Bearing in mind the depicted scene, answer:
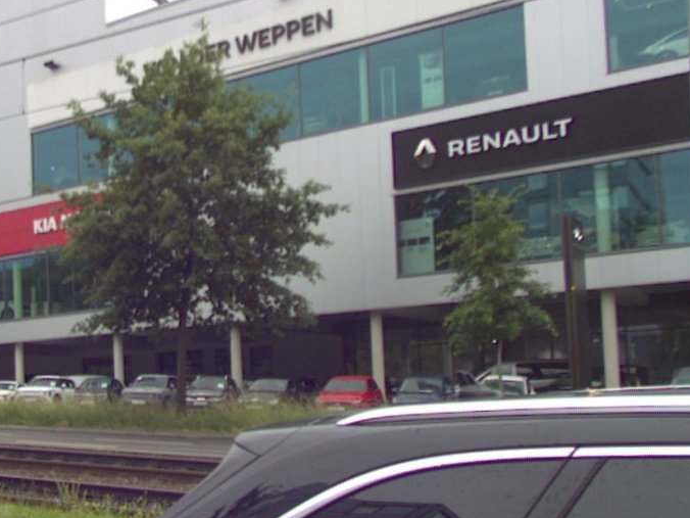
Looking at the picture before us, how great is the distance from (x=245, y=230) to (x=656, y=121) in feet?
44.6

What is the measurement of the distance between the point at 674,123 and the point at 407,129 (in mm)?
8494

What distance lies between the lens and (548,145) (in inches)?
1418

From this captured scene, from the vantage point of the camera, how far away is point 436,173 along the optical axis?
37515 millimetres

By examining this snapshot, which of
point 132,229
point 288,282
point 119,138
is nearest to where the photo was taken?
point 132,229

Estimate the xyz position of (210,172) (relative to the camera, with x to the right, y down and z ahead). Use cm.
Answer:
(-428, -271, 3272)

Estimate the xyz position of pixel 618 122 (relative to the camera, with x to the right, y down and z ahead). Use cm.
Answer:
(814, -406, 3511)

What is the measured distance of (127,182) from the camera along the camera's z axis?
29.0 meters

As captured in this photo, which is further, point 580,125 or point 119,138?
point 580,125

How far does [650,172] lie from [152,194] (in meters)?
15.4

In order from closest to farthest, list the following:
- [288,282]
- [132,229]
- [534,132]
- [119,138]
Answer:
[132,229], [119,138], [288,282], [534,132]

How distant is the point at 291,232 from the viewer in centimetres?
3002

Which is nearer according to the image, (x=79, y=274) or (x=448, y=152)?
(x=79, y=274)

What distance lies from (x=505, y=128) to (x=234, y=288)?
1146 cm

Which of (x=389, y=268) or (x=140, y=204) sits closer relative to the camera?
(x=140, y=204)

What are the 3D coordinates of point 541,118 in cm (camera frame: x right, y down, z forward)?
(607, -438, 3619)

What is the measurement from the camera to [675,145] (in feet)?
113

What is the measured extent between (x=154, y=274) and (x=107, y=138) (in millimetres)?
4640

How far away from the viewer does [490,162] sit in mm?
36726

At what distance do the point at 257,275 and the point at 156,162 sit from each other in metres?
4.18

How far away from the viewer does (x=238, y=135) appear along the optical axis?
29.0m

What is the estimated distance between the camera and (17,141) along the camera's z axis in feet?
153

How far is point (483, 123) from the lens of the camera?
121 ft
